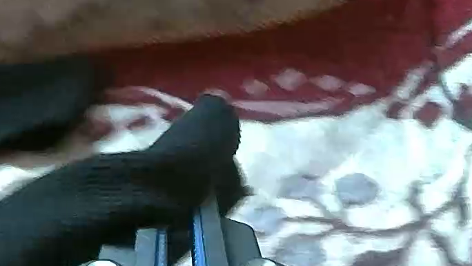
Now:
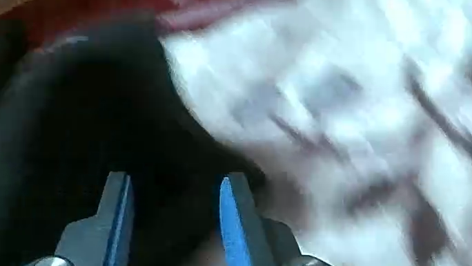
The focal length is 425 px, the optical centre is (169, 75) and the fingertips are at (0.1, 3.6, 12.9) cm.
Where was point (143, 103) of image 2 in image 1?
[211, 162]
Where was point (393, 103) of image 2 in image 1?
[398, 206]
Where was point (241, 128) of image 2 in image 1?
[287, 201]
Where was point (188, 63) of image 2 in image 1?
[249, 142]
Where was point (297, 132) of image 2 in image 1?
[329, 213]
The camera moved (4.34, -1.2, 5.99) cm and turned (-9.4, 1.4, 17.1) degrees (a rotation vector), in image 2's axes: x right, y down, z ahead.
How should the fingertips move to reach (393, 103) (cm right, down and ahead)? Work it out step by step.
Match in image 1: (398, 206)
Lens distortion: too large to triangulate
Estimated depth ≈ 15.3 cm
Right of the camera ≈ 9.0 cm
Down from the camera ≈ 1.1 cm
From the fingertips = (right, down, depth) − fingertips = (9.0, 1.1, 15.3) − (0.1, 3.6, 12.9) = (8.9, -2.5, 2.4) cm
Between the fingers? no
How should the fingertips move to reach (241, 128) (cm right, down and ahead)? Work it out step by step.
Match in image 1: (287, 201)
Lens distortion: too large to triangulate
Estimated depth ≈ 17.9 cm
Right of the camera = (x − centre x) × depth / focal length = (241 − 169) × 17.9 / 425 = 3.0 cm
Down from the camera = (y − centre y) × depth / focal length = (128 − 75) × 17.9 / 425 = 2.2 cm
From the fingertips = (right, down, depth) − fingertips = (3.0, 2.2, 17.9) − (0.1, 3.6, 12.9) = (2.9, -1.4, 5.0) cm
Between the fingers? no
